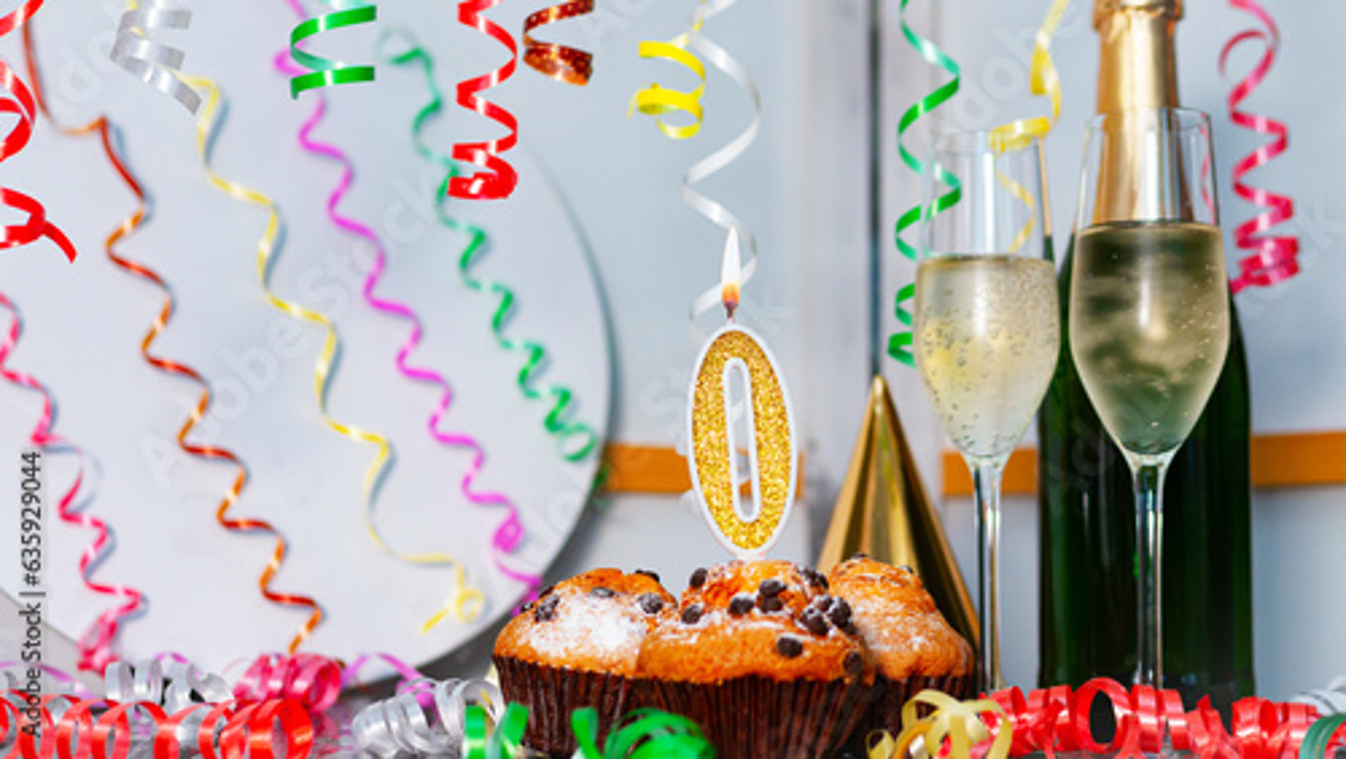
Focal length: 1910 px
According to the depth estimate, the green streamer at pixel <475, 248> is 913 mm from the camera.
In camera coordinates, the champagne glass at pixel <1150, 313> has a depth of 672 mm.
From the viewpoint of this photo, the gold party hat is 803 mm away.
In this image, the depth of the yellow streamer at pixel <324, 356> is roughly 891 mm.
